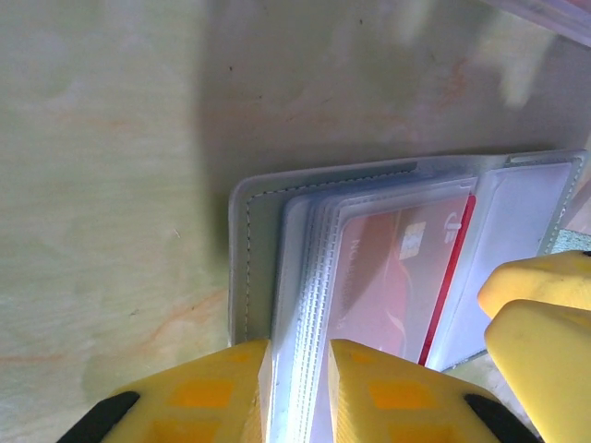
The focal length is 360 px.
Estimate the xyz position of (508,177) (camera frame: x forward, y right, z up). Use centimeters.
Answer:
(12.6, 7.5, 1.5)

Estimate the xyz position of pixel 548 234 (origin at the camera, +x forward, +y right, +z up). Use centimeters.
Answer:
(16.4, 11.6, -0.6)

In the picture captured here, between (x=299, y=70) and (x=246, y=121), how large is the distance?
16mm

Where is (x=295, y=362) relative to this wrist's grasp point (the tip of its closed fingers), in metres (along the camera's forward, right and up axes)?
(0.005, -0.001, -0.009)

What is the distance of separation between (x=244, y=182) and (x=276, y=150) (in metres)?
0.011

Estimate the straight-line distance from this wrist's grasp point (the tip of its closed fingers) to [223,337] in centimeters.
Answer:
2.0

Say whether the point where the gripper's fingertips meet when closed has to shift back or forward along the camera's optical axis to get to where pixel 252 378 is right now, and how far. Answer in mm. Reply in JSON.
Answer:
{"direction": "back", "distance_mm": 25}

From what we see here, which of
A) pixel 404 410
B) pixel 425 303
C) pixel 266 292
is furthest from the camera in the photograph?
pixel 425 303

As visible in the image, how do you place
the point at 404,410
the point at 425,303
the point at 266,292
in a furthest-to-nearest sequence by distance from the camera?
the point at 425,303 → the point at 266,292 → the point at 404,410

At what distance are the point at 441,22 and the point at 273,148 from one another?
56 millimetres

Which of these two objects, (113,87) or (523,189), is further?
(523,189)

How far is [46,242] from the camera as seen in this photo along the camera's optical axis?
0.216 ft

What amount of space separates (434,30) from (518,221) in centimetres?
8.9

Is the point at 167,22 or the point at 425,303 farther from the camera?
the point at 425,303

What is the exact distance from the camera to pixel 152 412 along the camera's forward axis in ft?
0.196

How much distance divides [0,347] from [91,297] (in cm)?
1.8

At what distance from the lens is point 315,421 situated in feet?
0.367

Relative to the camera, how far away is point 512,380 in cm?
8.5

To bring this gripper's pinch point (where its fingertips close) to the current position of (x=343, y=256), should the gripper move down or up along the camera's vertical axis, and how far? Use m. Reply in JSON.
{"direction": "up", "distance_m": 0.021}

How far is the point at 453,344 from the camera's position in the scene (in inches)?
6.27

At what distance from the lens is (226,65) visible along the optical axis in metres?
0.070

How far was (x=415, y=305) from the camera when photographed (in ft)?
0.383

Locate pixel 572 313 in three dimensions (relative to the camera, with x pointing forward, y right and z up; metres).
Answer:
(0.082, 0.063, -0.021)

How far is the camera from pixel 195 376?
7.1cm

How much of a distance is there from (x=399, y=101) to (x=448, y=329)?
97 millimetres

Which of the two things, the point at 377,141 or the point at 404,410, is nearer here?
the point at 404,410

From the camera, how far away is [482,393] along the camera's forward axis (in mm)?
65
